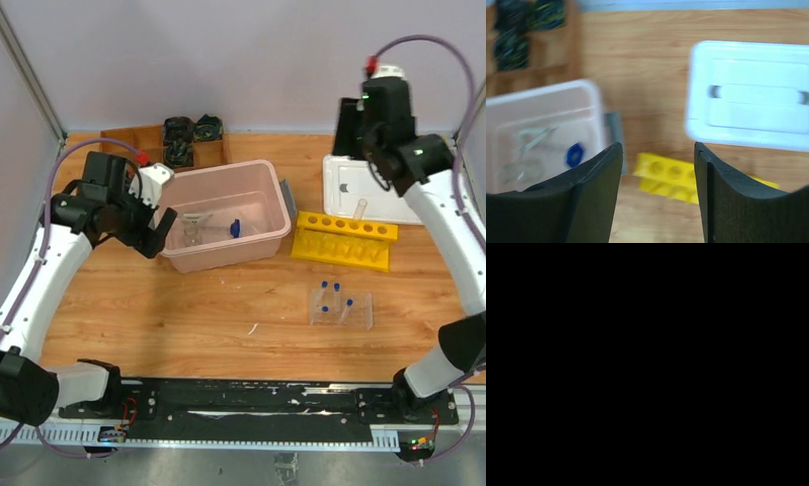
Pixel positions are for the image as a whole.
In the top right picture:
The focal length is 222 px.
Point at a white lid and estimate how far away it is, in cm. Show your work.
Pixel: (762, 96)
Endpoints: (761, 147), (768, 43)
Apparent size = √((768 − 761)² + (147 − 43)²) = 104 px
True size ≈ 22.0 cm
Distance from the camera = focal length × true size ÷ apparent size = 222 × 22.0 ÷ 104 = 47.0 cm
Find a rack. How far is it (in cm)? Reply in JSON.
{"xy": [667, 176], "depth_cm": 36.6}
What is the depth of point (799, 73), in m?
0.458
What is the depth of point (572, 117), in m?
0.477
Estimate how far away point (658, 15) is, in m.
0.518
